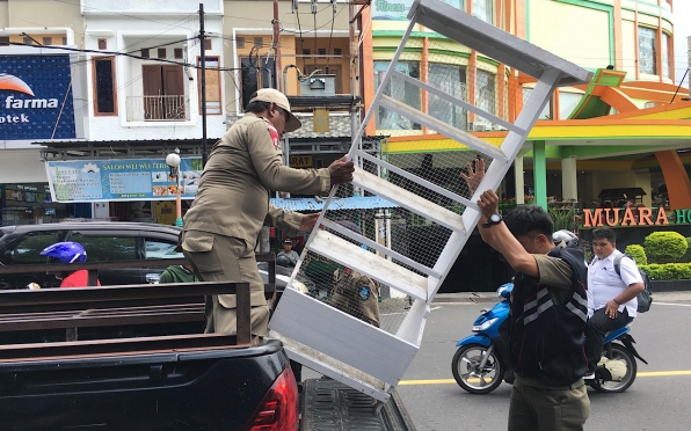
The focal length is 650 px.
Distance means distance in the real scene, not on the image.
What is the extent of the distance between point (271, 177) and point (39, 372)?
1.55m

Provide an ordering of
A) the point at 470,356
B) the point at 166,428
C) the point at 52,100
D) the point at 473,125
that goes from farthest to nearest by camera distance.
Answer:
the point at 52,100, the point at 470,356, the point at 473,125, the point at 166,428

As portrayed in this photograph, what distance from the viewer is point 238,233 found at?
3.24 meters

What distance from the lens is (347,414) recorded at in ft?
10.00

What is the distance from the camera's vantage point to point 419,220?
12.6ft

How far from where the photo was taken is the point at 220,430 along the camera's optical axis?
197cm

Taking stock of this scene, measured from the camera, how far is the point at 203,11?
15.7 meters

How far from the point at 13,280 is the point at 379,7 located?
46.9 feet

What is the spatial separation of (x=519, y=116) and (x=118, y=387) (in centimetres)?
237

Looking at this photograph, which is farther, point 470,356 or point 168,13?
point 168,13

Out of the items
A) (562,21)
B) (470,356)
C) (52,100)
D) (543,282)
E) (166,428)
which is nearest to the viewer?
(166,428)

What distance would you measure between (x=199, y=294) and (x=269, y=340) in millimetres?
327

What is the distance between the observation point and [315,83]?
561 inches

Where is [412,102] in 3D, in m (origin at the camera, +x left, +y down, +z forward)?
(-0.39, -0.66, 3.78)

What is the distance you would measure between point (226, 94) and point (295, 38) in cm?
239

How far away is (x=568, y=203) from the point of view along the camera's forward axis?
1762cm

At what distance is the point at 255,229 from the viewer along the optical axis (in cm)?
337

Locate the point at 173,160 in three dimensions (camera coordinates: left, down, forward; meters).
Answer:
(3.73, -1.19, 13.97)

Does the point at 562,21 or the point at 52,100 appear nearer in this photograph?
the point at 52,100

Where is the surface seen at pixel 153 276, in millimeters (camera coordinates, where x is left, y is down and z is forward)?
(1977, 627, 6645)

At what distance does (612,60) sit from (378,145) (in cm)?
1545

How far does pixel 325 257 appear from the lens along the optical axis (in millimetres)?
3682

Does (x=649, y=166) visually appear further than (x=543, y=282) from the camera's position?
Yes
